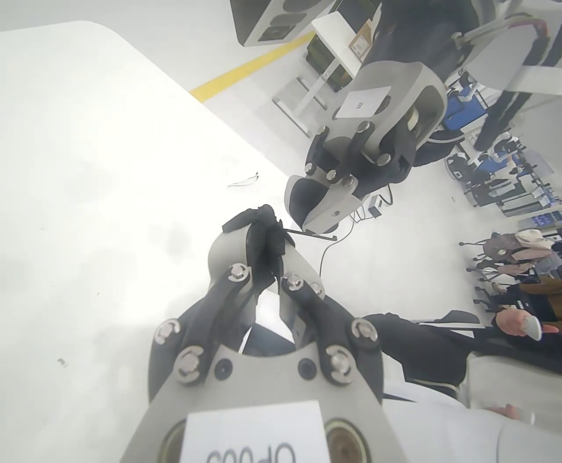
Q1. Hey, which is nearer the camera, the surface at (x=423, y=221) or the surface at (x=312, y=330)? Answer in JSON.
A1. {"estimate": "surface at (x=312, y=330)"}

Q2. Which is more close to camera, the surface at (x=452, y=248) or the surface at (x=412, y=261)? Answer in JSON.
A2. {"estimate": "surface at (x=412, y=261)"}

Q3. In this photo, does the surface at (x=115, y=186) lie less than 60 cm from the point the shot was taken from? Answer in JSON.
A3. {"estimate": true}

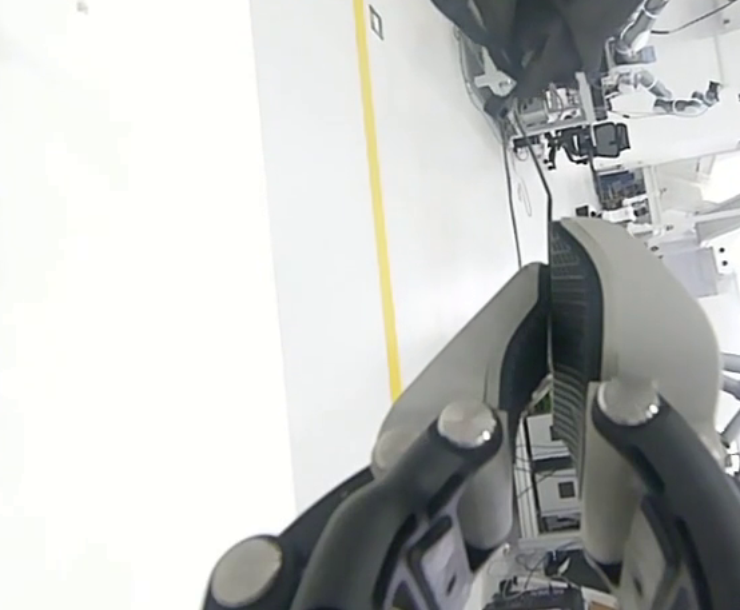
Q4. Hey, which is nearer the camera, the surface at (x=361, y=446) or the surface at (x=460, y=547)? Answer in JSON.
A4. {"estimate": "surface at (x=460, y=547)"}

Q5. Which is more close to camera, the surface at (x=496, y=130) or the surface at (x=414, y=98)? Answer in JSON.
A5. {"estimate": "surface at (x=414, y=98)"}

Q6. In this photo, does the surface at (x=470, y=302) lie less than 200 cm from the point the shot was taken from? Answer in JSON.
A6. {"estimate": false}

